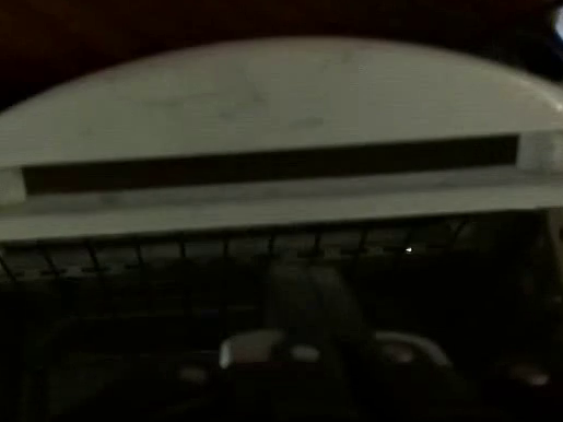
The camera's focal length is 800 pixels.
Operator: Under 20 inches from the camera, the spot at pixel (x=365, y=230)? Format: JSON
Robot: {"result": true}
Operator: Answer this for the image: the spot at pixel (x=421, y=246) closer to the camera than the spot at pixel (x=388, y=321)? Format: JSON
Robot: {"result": true}
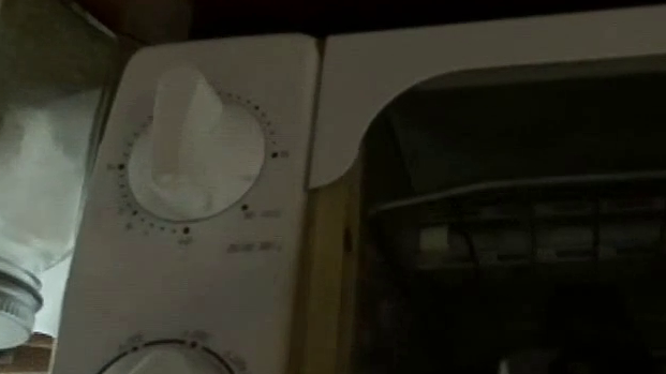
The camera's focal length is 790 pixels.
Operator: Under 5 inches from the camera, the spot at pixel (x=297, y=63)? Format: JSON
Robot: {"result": false}
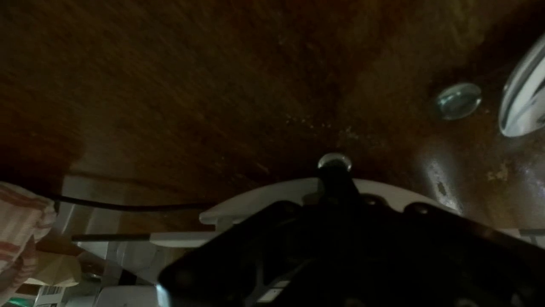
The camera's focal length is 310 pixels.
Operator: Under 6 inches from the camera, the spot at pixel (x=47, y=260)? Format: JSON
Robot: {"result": false}
